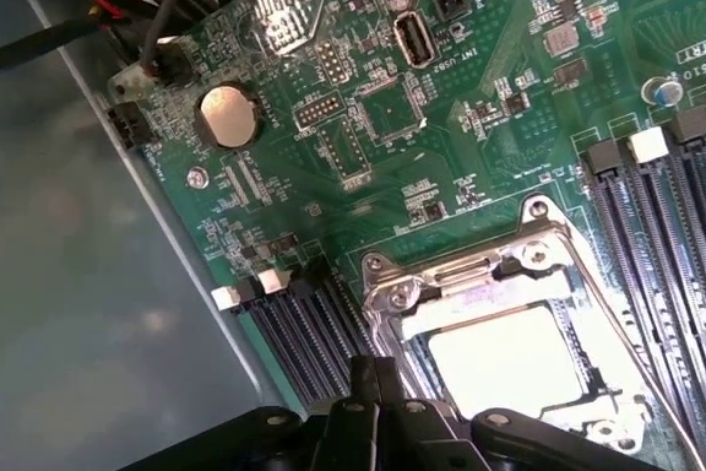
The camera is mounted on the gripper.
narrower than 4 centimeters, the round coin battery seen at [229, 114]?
yes
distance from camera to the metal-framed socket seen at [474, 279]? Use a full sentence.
From where the picture was taken, the metal-framed socket seen at [474, 279] is about 15.5 centimeters away.
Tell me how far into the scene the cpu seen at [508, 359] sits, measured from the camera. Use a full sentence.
The cpu seen at [508, 359] appears at a camera distance of 16.1 centimeters.
